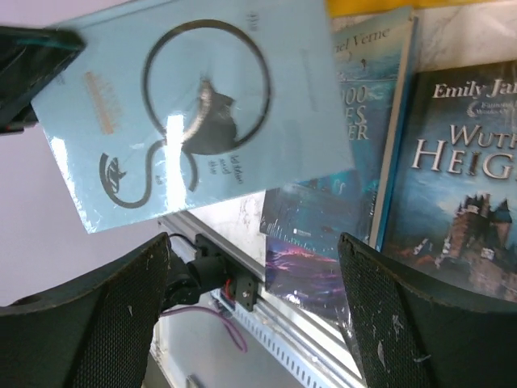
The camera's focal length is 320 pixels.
1. To keep the teal book @ [192, 103] from colliding with the dark castle-cover book @ [451, 229], which sideways direction in the image should it not be moved, left or right?
Right.
2. Suppose the robot is aiming for the teal book @ [192, 103] but is positioned above the dark castle-cover book @ [451, 229] by mistake. To fix this, should it move left or right?
Left.
3. For a loop over y counting down from height-1 in top-left-origin pixel coordinates, which is reached first, the teal book @ [192, 103] or the dark castle-cover book @ [451, 229]?
The dark castle-cover book.
